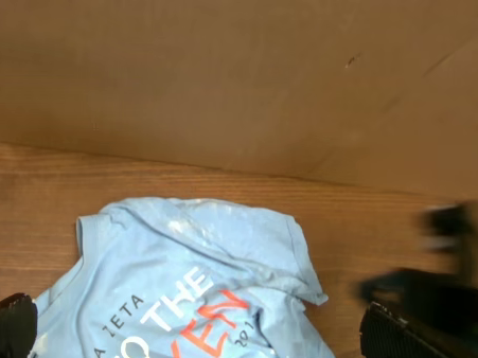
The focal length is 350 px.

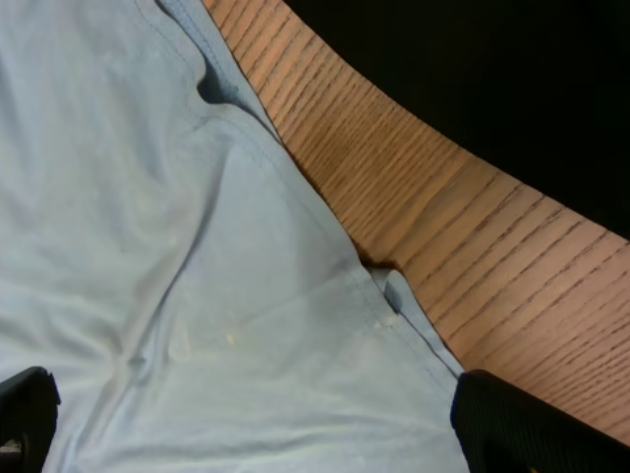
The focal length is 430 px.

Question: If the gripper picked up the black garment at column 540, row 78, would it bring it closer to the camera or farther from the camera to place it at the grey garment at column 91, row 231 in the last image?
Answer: Farther

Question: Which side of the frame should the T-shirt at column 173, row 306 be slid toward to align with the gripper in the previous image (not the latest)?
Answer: Right

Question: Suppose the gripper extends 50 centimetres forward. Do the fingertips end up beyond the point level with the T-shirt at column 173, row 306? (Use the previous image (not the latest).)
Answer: Yes

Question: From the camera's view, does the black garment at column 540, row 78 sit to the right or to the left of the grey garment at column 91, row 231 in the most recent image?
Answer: Right

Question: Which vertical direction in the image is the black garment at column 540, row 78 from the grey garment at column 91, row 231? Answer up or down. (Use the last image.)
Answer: Up

